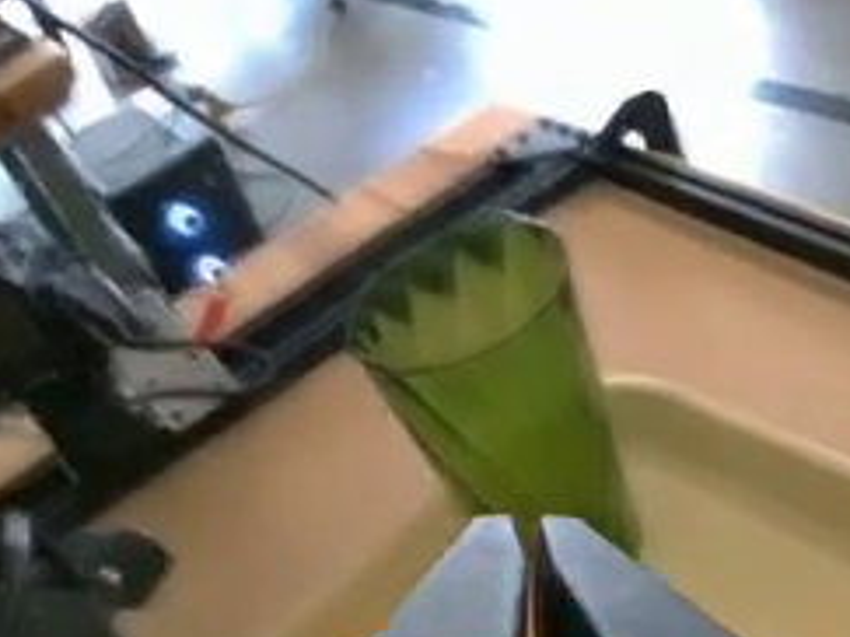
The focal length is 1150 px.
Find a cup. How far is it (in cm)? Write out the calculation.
Position in the image: (498, 372)
Endpoints: (405, 426), (597, 373)
Size in the image = sqrt((597 - 405)**2 + (426 - 373)**2) = 199 px
Actual size ~ 7.7 cm
Distance from the camera = focal length * actual size / size in the image = 1150 * 7.7 / 199 = 44.5 cm
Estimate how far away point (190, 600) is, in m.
0.602
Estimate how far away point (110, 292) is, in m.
0.704
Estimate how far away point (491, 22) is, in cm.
354.0
